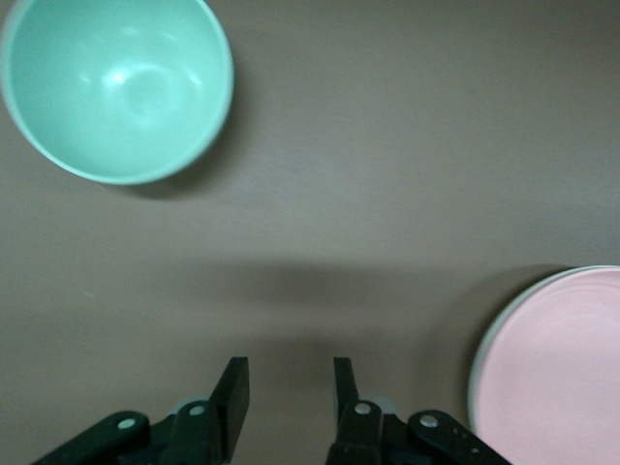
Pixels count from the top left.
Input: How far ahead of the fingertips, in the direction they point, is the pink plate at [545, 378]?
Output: 122 mm more.
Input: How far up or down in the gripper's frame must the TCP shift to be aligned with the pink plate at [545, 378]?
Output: Move the gripper 59 mm down.
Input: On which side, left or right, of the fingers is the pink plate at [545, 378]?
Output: Right, I think.
